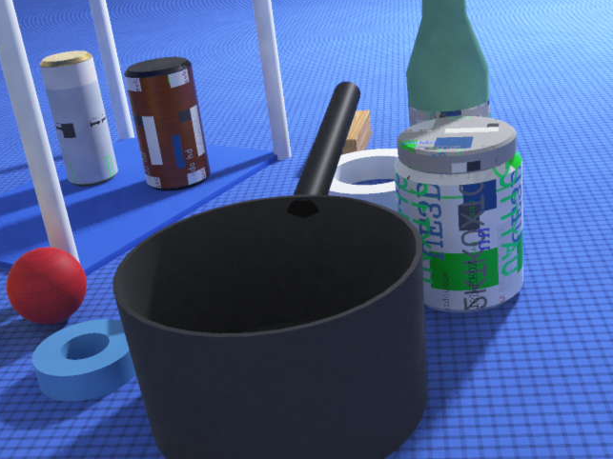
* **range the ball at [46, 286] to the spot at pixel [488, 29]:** 99.9 cm
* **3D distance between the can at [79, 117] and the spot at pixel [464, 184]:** 46.6 cm
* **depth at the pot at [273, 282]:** 54.7 cm
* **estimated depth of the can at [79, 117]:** 82.6 cm
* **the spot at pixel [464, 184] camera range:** 50.6 cm
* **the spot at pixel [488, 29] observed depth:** 136.2 cm
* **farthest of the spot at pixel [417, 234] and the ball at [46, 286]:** the ball at [46, 286]
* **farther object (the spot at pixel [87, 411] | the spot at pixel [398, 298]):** the spot at pixel [87, 411]
